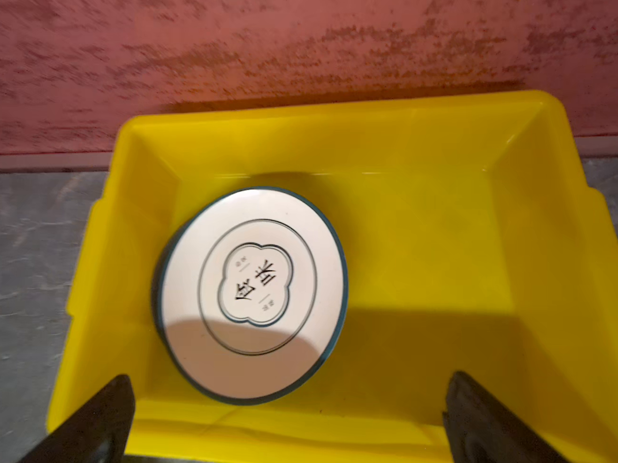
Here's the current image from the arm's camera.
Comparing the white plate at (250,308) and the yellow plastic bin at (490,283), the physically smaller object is the white plate.
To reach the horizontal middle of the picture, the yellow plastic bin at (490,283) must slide left.
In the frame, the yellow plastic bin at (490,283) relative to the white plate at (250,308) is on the right.
